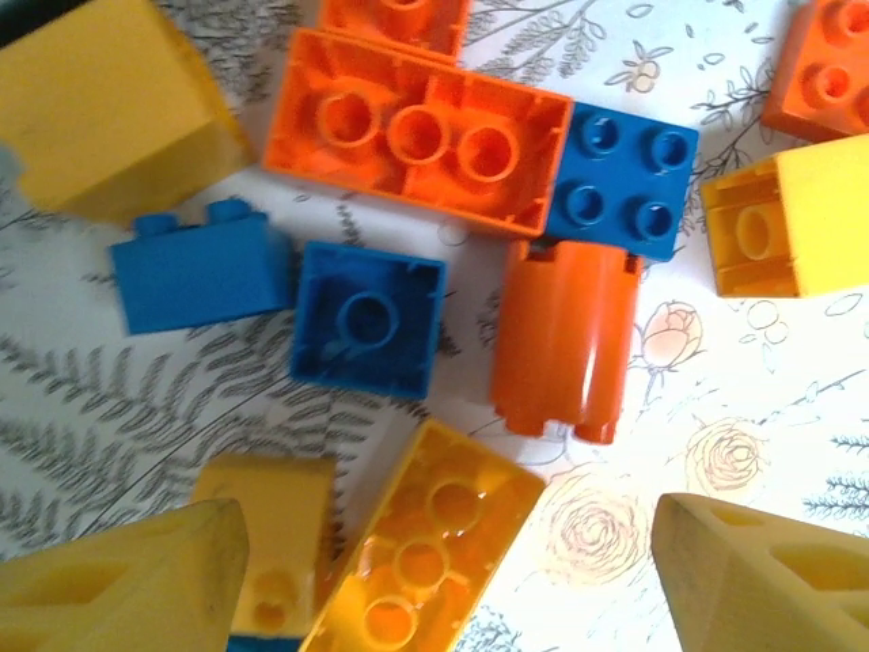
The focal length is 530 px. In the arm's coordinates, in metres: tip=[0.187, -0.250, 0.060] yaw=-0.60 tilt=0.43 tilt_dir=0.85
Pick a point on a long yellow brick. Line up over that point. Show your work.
Long yellow brick: at (421, 557)
Going straight down, the gripper lands at: (441, 472)
Gap right in the picture ≈ -0.005 m
Gap up in the picture ≈ -0.021 m
Picture right, in the arm's axes = (cos(yaw), sin(yaw)) = (cos(-0.60), sin(-0.60)) = (0.825, -0.565)
Picture up, in the arm's axes = (-sin(yaw), cos(yaw)) = (0.565, 0.825)
Move = gap right × picture right + gap up × picture up = -0.005 × (0.825, -0.565) + (-0.021) × (0.565, 0.825) = (-0.016, -0.015) m
New position = tip + move = (0.187, -0.250) + (-0.016, -0.015) = (0.171, -0.265) m
Length of the move = √((-0.016)² + (-0.015)²) = 0.022 m
Already lined up (within 0.02 m)? 0.022 ≥ 0.02, so no
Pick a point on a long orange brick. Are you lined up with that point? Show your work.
Long orange brick: at (414, 129)
Going straight down, the gripper lands at: (441, 472)
Gap right in the picture ≈ -0.005 m
Gap up in the picture ≈ 0.079 m
Picture right, in the arm's axes = (cos(yaw), sin(yaw)) = (cos(-0.60), sin(-0.60)) = (0.825, -0.565)
Picture up, in the arm's axes = (-sin(yaw), cos(yaw)) = (0.565, 0.825)
Move = gap right × picture right + gap up × picture up = -0.005 × (0.825, -0.565) + 0.079 × (0.565, 0.825) = (0.041, 0.068) m
New position = tip + move = (0.187, -0.250) + (0.041, 0.068) = (0.228, -0.182) m
Length of the move = √(0.041² + 0.068²) = 0.079 m
Lined up (within 0.02 m)? 0.079 ≥ 0.02, so no
